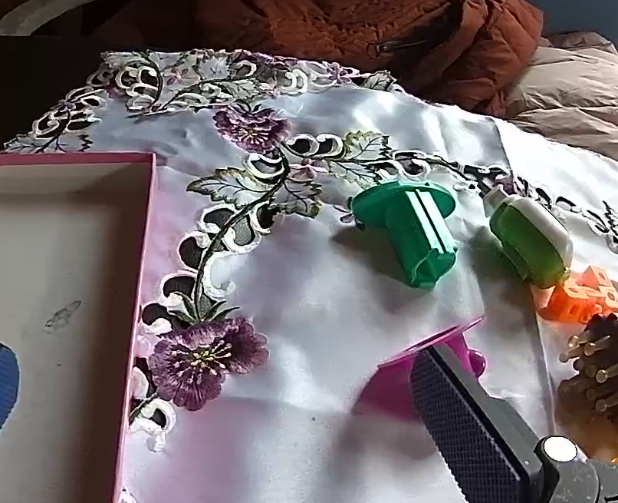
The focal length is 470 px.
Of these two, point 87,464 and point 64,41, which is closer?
point 87,464

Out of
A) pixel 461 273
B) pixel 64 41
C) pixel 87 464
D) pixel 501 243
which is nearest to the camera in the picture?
pixel 87 464

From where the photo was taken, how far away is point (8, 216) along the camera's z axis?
0.859 ft

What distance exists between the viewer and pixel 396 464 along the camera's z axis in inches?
7.94

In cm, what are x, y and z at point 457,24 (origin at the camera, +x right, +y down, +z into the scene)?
(23.6, -32.6, 62.5)

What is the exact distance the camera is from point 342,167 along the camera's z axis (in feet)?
1.170

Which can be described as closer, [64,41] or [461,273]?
[461,273]

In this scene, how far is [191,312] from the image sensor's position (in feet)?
0.803

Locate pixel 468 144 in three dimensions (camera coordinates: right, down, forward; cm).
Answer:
(15.3, -9.5, 41.9)

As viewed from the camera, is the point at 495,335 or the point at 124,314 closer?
the point at 124,314

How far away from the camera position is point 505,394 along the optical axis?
0.239m

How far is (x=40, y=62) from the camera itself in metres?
0.436

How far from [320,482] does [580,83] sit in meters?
0.686

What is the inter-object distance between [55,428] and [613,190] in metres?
0.517

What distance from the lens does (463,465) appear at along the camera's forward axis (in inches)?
3.49

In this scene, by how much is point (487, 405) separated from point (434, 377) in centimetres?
1.9

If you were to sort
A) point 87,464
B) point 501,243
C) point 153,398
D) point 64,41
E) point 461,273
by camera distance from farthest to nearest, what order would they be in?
1. point 64,41
2. point 501,243
3. point 461,273
4. point 153,398
5. point 87,464

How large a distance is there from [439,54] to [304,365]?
0.562 metres

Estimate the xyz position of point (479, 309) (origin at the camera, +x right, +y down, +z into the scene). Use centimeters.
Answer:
(10.7, 3.7, 28.0)

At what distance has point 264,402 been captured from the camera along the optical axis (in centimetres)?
21.4

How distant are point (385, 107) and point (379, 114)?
0.019 metres

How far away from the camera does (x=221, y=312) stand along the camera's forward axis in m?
0.250

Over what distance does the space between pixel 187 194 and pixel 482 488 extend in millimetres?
268
